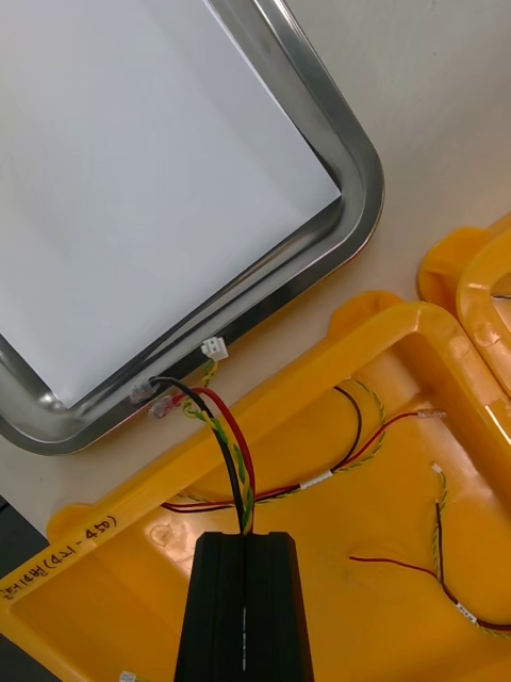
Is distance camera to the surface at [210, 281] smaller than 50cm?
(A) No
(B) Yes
B

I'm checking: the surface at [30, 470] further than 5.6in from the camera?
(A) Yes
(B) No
A

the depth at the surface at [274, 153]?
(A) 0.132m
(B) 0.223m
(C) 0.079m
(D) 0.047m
B

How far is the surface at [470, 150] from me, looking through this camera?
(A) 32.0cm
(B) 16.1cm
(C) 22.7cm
C

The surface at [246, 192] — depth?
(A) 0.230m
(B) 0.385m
A

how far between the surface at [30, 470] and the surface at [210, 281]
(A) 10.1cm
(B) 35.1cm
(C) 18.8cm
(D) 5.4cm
C

